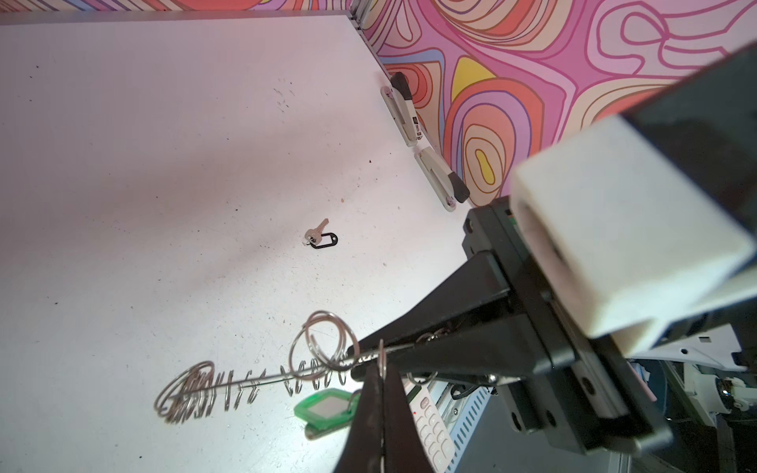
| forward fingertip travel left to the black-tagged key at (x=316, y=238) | 33.0 centimeters |
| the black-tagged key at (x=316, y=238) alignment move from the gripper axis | 10.3 centimeters left; 11.8 centimeters down |
